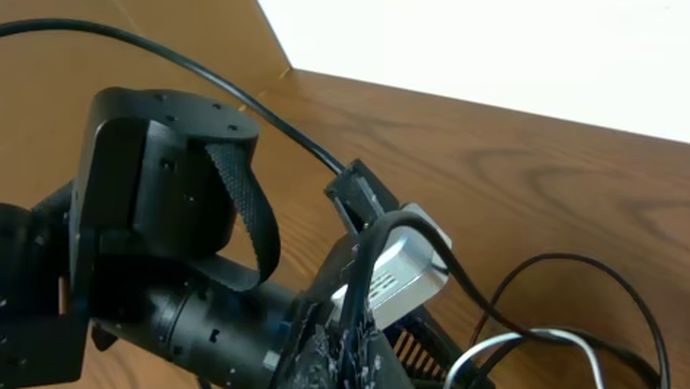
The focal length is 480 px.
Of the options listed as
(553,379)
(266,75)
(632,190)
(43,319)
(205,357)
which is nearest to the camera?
(43,319)

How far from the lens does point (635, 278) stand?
16.96 inches

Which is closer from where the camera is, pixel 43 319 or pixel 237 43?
pixel 43 319

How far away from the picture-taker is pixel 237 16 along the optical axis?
89.4cm

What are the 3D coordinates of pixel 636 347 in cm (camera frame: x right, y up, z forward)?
(24.0, -12.6, 39.1)

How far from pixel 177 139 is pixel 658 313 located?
0.415m

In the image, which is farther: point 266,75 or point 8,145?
point 266,75

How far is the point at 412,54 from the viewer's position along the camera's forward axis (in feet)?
2.352

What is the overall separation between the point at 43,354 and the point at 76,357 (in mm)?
13

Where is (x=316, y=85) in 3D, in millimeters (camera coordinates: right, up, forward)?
(-55, 209, 913)

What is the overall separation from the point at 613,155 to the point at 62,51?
2.564 ft

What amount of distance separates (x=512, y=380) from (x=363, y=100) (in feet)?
1.733

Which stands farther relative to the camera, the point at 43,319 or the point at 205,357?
the point at 205,357

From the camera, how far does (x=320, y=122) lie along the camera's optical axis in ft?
2.677

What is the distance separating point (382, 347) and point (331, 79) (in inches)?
33.79

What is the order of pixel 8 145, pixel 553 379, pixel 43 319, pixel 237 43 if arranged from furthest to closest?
pixel 237 43 > pixel 8 145 > pixel 553 379 > pixel 43 319

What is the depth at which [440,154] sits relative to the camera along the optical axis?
645 millimetres

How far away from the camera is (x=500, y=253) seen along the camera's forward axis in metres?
0.503

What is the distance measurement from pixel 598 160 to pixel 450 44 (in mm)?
244

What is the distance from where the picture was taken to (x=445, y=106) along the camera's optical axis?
0.714 metres

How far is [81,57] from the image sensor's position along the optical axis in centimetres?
74.3

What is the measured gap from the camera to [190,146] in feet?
0.616

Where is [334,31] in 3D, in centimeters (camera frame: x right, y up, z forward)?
(-1.9, 27.9, 81.5)
